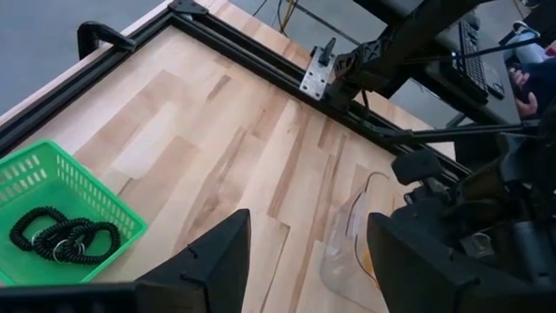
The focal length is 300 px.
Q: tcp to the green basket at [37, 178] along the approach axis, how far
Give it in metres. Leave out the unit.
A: 0.226
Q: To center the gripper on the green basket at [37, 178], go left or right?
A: left
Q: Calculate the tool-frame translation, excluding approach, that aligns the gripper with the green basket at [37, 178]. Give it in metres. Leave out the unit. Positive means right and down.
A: -0.297, 0.070
